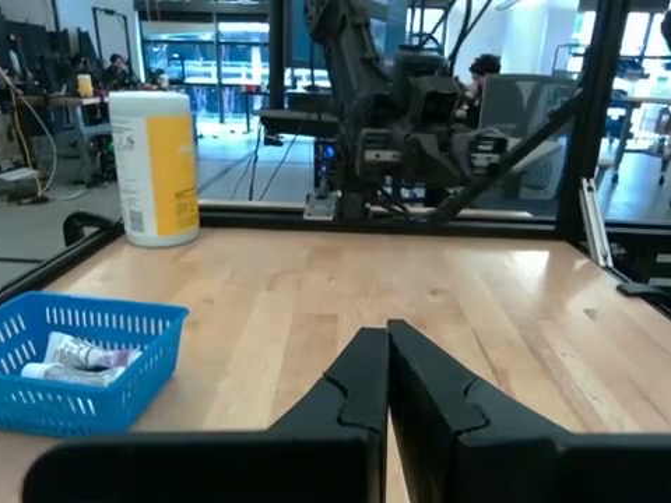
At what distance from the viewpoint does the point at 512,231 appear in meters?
0.755

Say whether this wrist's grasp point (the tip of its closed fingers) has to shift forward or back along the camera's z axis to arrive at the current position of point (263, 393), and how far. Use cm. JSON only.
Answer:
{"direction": "forward", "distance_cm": 25.4}

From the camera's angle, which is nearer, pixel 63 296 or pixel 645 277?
pixel 63 296

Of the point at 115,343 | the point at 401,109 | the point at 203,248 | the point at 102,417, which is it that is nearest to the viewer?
the point at 102,417

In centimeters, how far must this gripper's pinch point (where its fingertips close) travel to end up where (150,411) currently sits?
29.3

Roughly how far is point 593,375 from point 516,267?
254mm

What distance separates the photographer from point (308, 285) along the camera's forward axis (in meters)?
0.555

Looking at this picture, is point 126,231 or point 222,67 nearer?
point 126,231

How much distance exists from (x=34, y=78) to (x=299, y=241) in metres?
4.216

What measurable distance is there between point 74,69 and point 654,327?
179.61 inches

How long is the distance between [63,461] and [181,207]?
665mm

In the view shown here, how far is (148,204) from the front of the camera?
2.106 ft

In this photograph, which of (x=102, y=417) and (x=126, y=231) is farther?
(x=126, y=231)

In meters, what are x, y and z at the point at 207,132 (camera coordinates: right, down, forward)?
(-1.255, -1.173, 4.462)

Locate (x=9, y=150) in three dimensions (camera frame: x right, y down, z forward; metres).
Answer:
(-3.017, -0.936, 4.185)

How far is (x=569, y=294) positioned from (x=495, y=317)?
0.424 ft

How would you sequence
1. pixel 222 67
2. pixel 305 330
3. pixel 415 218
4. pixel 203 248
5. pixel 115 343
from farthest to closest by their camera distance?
pixel 222 67
pixel 415 218
pixel 203 248
pixel 305 330
pixel 115 343

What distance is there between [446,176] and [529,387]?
0.230m

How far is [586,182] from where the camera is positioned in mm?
710

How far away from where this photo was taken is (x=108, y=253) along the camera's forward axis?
0.636 meters

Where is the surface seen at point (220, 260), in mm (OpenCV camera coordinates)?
(-159, 13, 626)

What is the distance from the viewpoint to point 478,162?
0.555 metres

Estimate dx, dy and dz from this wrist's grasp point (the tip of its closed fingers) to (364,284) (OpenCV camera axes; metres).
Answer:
(0.024, 0.021, 0.454)

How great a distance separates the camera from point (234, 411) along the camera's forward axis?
1.126ft

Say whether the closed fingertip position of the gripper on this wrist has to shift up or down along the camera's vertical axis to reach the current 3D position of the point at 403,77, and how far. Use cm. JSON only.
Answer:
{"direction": "up", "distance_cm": 24.0}

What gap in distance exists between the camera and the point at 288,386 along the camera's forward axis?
1.220 ft

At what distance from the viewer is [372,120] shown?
0.622 m
